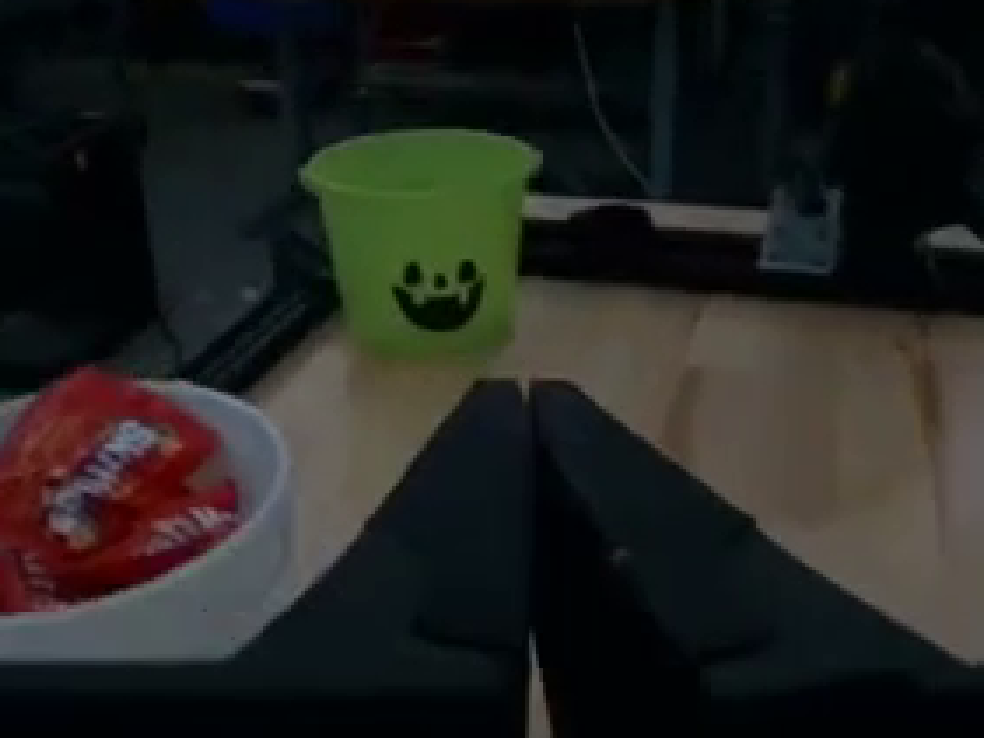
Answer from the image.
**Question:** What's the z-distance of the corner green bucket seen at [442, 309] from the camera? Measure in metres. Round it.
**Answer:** 0.70m

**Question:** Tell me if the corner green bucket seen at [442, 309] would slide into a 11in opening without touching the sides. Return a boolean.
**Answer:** true

